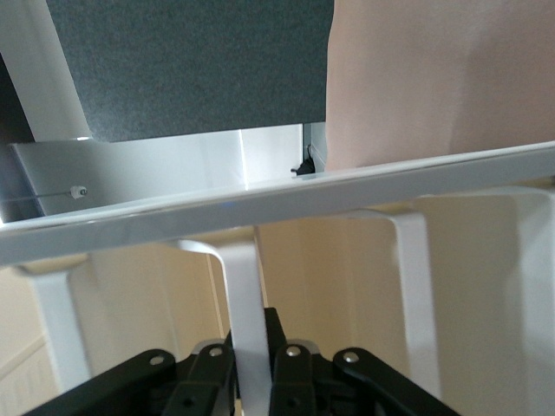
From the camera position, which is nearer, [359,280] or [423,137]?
[359,280]

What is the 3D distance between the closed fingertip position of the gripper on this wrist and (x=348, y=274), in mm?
102

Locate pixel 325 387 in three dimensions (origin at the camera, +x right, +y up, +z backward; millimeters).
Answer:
(15, -57, -108)

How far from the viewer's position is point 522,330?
0.551 feet

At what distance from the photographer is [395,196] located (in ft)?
0.39

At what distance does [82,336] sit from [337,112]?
0.46 m

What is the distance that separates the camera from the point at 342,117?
0.48m

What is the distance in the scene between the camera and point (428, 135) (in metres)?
0.27

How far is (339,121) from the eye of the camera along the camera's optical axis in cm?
50.6

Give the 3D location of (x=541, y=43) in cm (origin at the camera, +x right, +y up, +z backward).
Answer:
(13.1, 8.4, -16.7)

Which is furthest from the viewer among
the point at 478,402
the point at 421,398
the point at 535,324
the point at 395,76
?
the point at 395,76

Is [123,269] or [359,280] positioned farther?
[359,280]

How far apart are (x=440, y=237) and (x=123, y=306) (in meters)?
0.18

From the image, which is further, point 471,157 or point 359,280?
point 359,280

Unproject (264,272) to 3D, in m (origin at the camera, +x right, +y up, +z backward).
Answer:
(-0.011, -0.045, -0.248)

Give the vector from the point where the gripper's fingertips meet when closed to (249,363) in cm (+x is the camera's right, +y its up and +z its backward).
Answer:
(-0.1, 0.8, 4.5)

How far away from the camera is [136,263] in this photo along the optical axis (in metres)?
0.18

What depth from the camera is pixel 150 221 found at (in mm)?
111

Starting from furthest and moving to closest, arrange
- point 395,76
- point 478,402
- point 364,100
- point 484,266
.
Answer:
point 364,100, point 395,76, point 478,402, point 484,266

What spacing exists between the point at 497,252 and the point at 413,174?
0.313ft

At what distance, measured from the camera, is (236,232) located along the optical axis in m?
0.12

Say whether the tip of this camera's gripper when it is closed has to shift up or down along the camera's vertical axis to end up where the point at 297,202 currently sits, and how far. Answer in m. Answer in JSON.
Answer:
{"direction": "up", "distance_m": 0.065}

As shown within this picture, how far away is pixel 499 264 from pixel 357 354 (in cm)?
11.3

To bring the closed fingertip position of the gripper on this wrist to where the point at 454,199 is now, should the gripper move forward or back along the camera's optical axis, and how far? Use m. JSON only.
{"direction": "forward", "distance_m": 0.023}

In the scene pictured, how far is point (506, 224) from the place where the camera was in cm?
16.6

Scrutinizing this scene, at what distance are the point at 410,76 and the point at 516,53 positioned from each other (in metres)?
0.12

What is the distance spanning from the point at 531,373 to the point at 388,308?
0.280 feet
